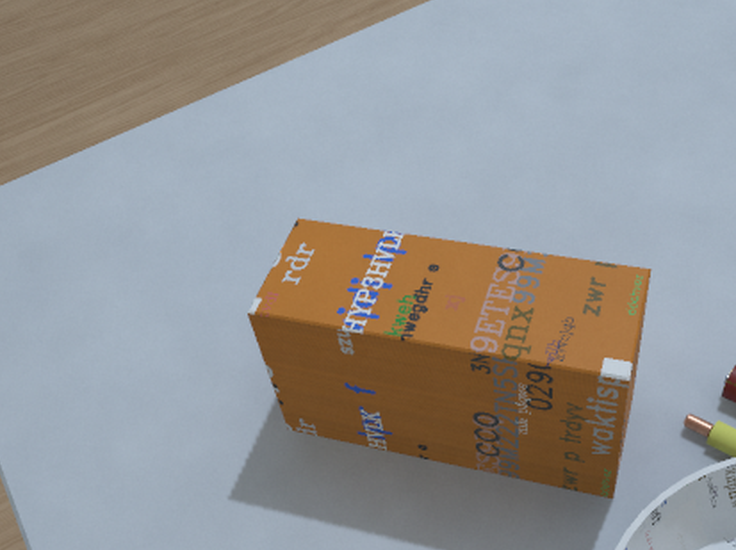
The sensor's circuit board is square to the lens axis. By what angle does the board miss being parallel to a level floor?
44°

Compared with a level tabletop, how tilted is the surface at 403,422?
90°

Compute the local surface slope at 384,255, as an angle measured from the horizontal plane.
0°

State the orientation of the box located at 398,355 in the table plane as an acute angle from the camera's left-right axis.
19°

